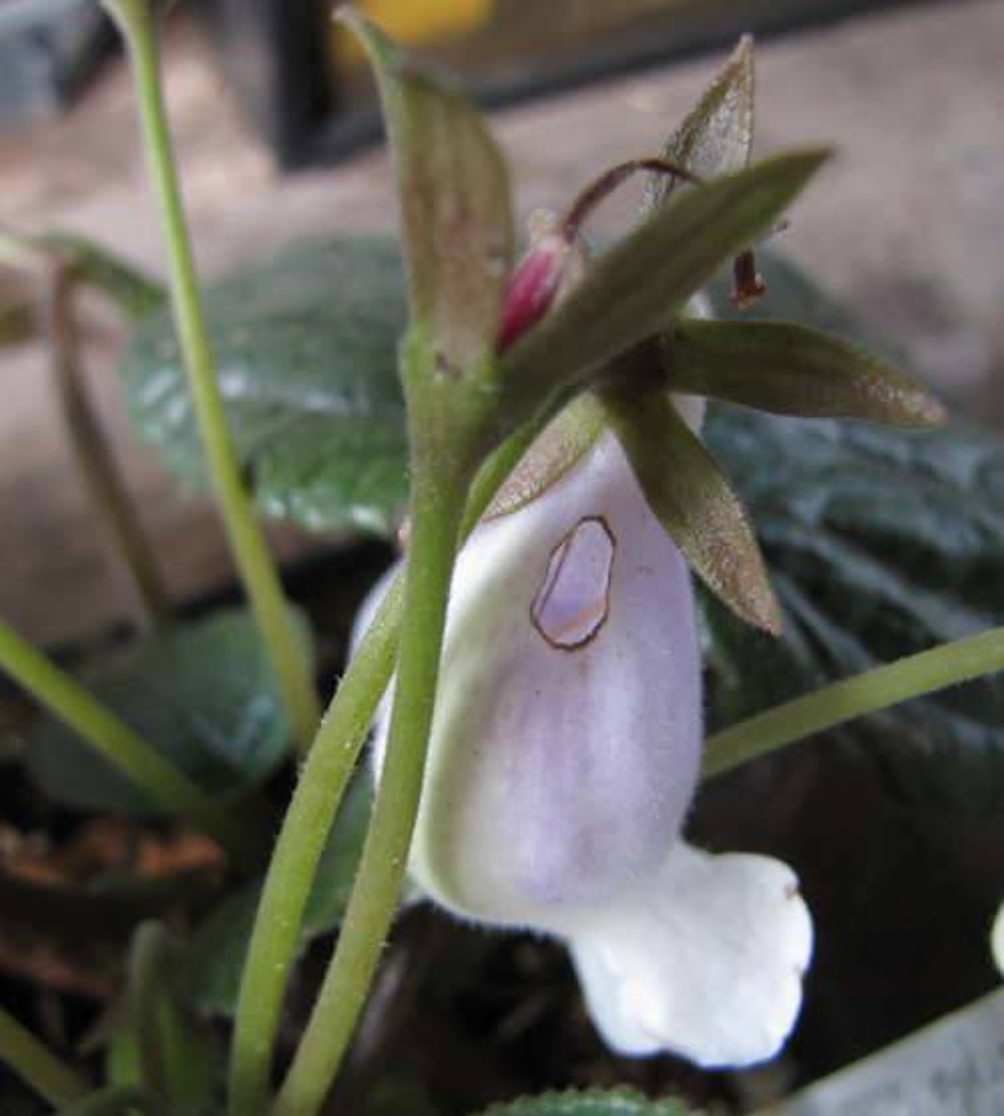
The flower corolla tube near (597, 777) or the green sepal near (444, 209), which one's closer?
The green sepal

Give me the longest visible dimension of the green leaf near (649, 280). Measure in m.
0.019m

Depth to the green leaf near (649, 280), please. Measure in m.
0.088m

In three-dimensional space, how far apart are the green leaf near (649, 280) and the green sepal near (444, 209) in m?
0.010m

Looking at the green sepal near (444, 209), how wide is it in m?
0.005m

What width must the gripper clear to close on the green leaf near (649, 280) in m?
0.004m

